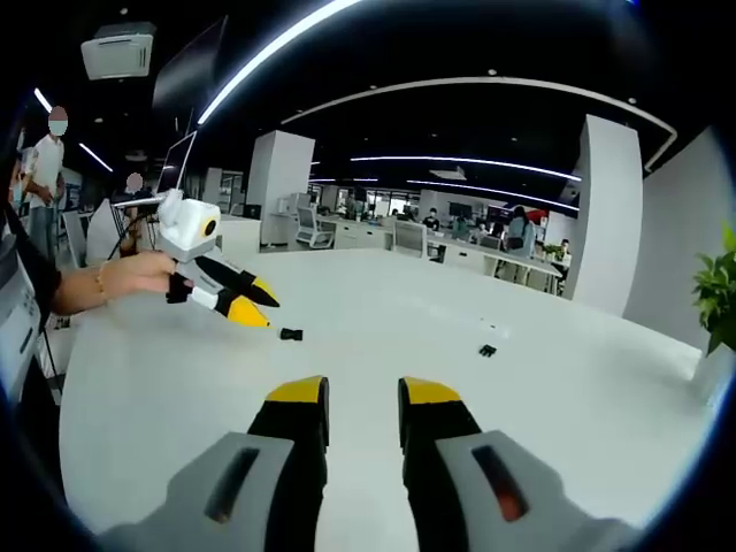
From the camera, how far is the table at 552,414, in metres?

0.180

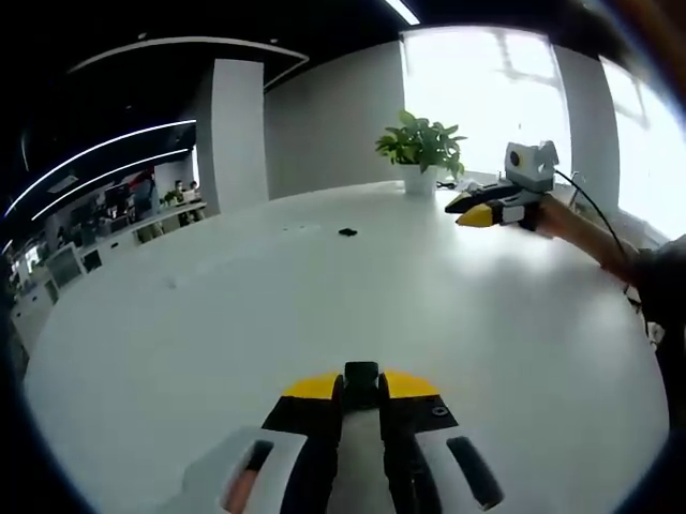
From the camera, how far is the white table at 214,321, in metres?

0.181

